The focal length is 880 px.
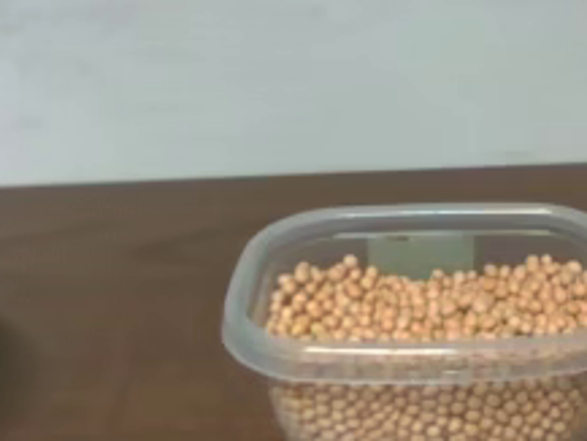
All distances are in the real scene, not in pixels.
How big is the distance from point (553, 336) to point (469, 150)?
32.8cm

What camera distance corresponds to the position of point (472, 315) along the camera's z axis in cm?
35.4

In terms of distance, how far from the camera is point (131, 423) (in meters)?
0.40

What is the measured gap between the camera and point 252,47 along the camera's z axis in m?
0.59

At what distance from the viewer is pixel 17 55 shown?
1.976 ft

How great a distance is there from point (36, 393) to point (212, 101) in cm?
24.7

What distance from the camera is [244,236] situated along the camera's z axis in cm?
55.0

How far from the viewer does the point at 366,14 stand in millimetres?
573

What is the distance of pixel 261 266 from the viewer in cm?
36.9

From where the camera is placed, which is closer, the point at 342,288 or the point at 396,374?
the point at 396,374

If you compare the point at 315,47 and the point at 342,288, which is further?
the point at 315,47

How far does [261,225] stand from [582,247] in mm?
239

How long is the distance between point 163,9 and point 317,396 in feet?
1.10

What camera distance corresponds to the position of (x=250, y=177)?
0.63m

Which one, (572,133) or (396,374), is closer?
(396,374)

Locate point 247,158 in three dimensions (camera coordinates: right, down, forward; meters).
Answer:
(-0.028, -0.041, 0.622)

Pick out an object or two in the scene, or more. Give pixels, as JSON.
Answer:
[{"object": "clear plastic tub", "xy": [431, 339]}]

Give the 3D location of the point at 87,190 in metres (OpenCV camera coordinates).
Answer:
(-0.134, -0.018, 0.636)
